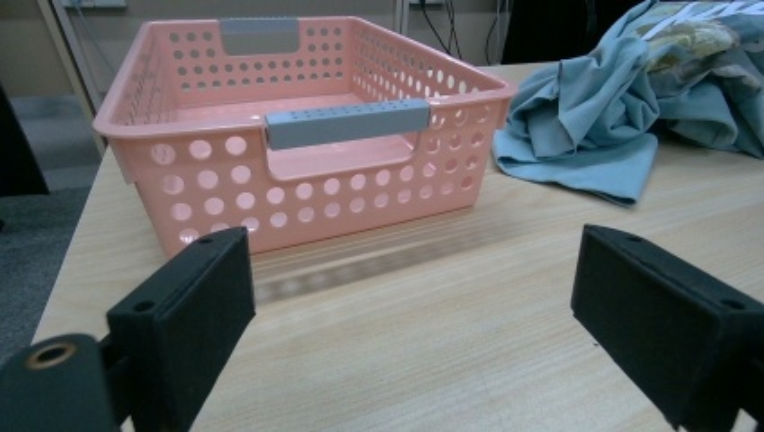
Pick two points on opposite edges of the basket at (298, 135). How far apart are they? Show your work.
Actual size ~ 19.6 cm
Edges: (111, 140), (500, 126)
Apparent size = sqrt((500 - 111)**2 + (140 - 126)**2) = 389 px
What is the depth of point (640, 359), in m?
0.077
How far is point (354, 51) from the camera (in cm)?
43.8
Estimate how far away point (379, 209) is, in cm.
23.3
